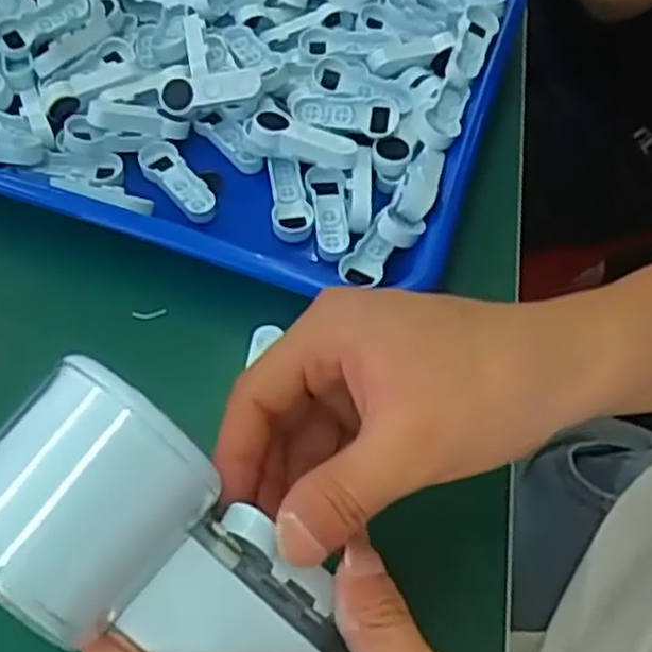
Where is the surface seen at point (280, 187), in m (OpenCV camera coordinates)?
(-0.022, -0.066, 0.392)

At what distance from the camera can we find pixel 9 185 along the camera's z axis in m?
0.35

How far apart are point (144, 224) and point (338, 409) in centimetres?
12.9

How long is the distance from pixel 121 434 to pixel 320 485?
6.1 centimetres

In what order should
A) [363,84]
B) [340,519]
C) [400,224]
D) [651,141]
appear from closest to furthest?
[340,519] → [400,224] → [363,84] → [651,141]

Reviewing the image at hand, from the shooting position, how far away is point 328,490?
235 millimetres

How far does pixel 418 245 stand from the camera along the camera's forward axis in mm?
355

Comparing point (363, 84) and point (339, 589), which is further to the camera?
point (363, 84)

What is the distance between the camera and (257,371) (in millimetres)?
246

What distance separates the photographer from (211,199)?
1.245ft

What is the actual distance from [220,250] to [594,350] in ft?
0.53

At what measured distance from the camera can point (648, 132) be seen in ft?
2.35

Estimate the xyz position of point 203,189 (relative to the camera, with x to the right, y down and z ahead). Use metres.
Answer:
(-0.057, -0.064, 0.382)

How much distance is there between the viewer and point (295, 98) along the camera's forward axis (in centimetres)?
39.3

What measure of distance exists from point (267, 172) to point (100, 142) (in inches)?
3.14

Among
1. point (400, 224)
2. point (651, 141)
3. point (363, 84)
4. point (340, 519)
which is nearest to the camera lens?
point (340, 519)

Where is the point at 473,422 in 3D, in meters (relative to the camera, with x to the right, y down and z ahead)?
(0.040, 0.026, 0.232)

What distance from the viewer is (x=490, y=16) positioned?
16.64 inches

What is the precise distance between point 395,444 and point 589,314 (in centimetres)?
7.5

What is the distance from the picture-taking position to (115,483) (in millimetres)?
208

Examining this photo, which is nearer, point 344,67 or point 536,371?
point 536,371

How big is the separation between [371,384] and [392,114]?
0.20 m

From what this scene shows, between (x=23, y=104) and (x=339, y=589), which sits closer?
(x=339, y=589)
